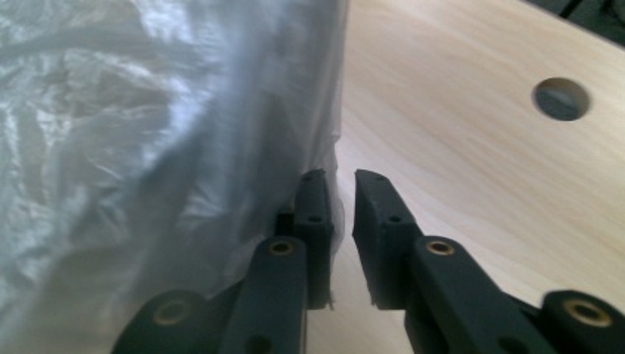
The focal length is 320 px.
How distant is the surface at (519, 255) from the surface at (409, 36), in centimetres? 25.4
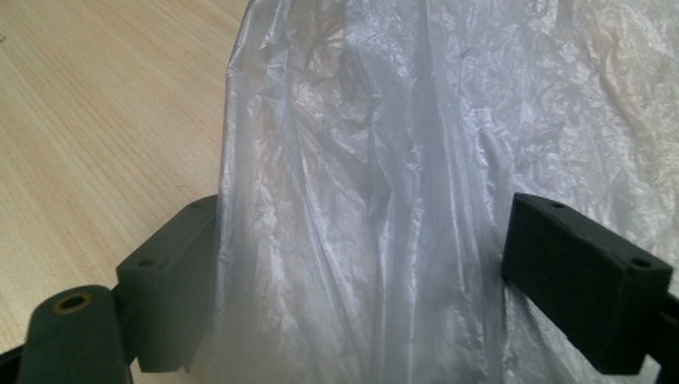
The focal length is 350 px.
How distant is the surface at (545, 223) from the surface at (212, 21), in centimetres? 15.5
